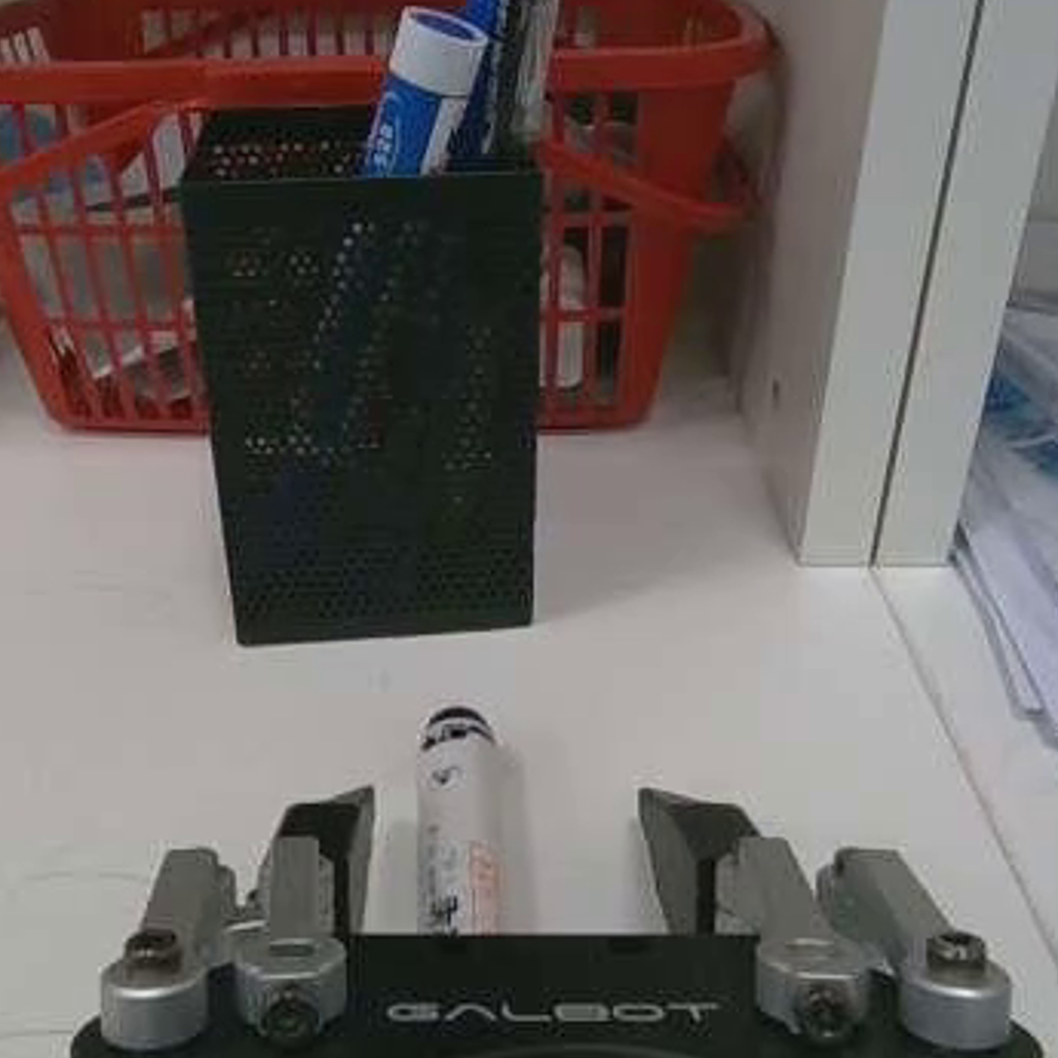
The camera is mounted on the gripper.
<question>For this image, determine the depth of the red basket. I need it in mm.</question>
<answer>308 millimetres</answer>
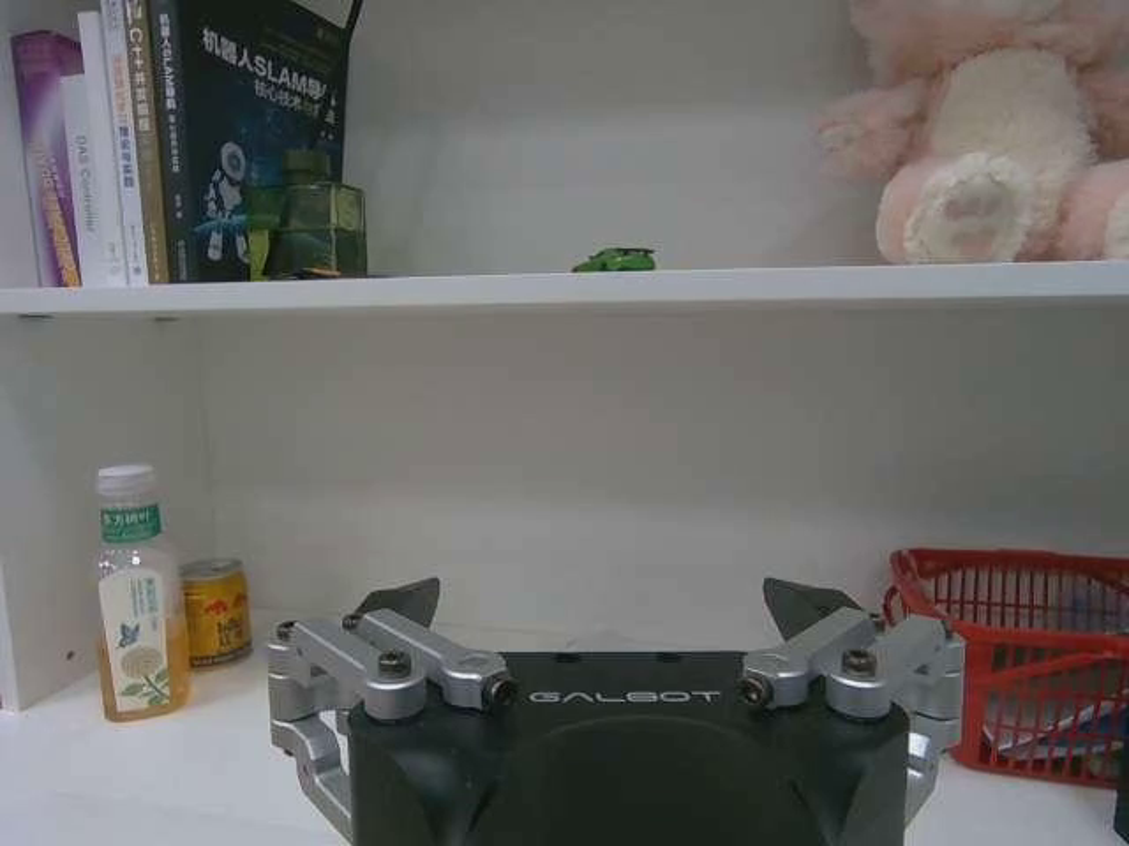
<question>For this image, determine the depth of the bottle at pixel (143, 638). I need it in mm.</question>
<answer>551 millimetres</answer>
